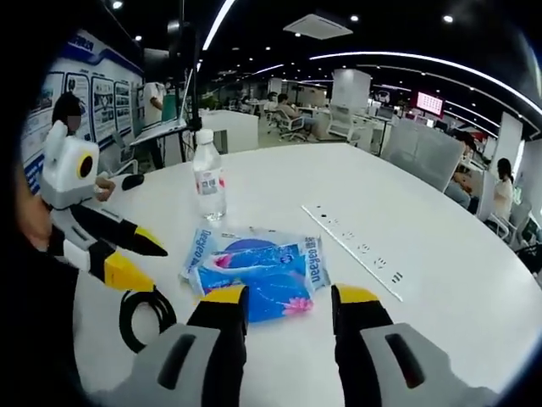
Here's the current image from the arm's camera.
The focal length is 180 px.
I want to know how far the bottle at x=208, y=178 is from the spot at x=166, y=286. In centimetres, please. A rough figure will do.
around 20 centimetres

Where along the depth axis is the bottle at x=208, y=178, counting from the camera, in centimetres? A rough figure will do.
around 30 centimetres

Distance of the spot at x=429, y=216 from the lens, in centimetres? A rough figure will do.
around 42 centimetres

